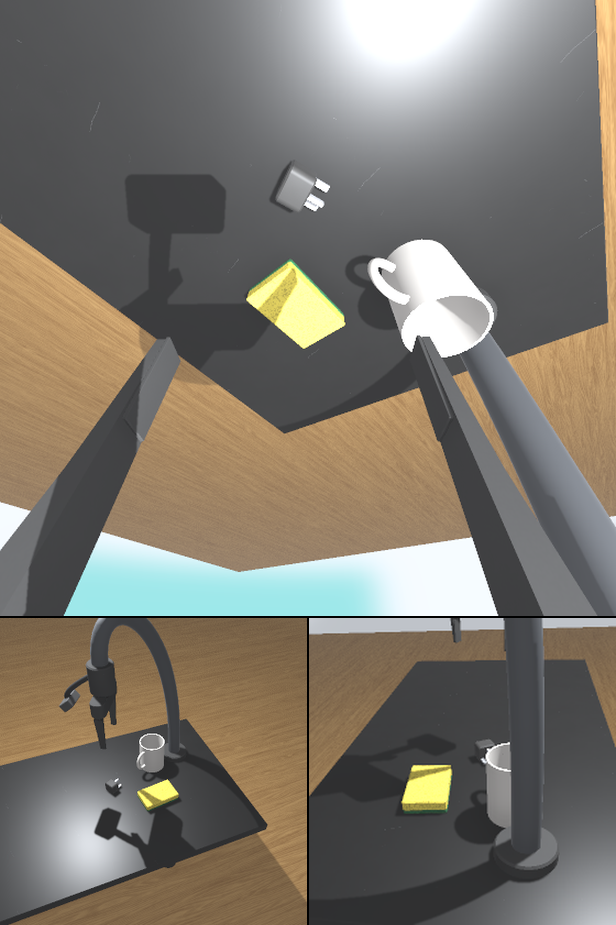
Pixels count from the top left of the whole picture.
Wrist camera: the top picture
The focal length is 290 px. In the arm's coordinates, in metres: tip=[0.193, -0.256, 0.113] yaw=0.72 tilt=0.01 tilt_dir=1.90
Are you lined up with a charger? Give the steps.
Charger: at (299, 188)
Spot straight below the gripper: (303, 201)
Error right in the picture ≈ -0.004 m
Error up in the picture ≈ 0.011 m
Picture right, in the arm's axes = (cos(yaw), sin(yaw)) = (cos(0.72), sin(0.72)) = (0.752, 0.659)
Picture up, in the arm's axes = (-sin(yaw), cos(yaw)) = (-0.659, 0.752)
Move = error right × picture right + error up × picture up = -0.004 × (0.752, 0.659) + 0.011 × (-0.659, 0.752) = (-0.010, 0.006) m
Target = tip + move = (0.193, -0.256) + (-0.010, 0.006) = (0.183, -0.250) m
Distance to move = √((-0.010)² + 0.006²) = 0.012 m
Lined up (within 0.02 m)? 0.012 < 0.02, so yes
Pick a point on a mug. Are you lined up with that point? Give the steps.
Mug: at (424, 283)
Spot straight below the gripper: (303, 201)
Error right in the picture ≈ 0.112 m
Error up in the picture ≈ -0.064 m
Picture right, in the arm's axes = (cos(yaw), sin(yaw)) = (cos(0.72), sin(0.72)) = (0.752, 0.659)
Picture up, in the arm's axes = (-sin(yaw), cos(yaw)) = (-0.659, 0.752)
Move = error right × picture right + error up × picture up = 0.112 × (0.752, 0.659) + (-0.064) × (-0.659, 0.752) = (0.126, 0.026) m
Target = tip + move = (0.193, -0.256) + (0.126, 0.026) = (0.319, -0.230) m
Distance to move = √(0.126² + 0.026²) = 0.129 m
Lined up (within 0.02 m)? 0.129 ≥ 0.02, so no
